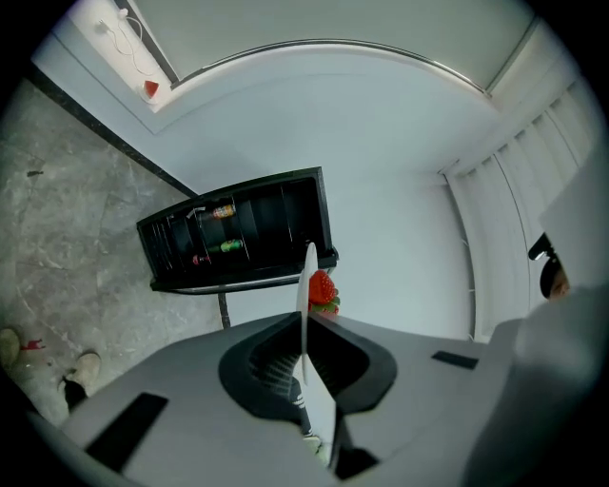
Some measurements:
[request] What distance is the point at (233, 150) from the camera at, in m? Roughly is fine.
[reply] 0.76
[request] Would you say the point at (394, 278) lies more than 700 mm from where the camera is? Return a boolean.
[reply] true
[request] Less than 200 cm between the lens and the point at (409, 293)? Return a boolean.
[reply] true
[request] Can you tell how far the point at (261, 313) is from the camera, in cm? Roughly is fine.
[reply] 116
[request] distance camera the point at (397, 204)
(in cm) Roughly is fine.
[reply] 125
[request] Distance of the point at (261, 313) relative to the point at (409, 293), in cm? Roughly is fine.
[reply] 134
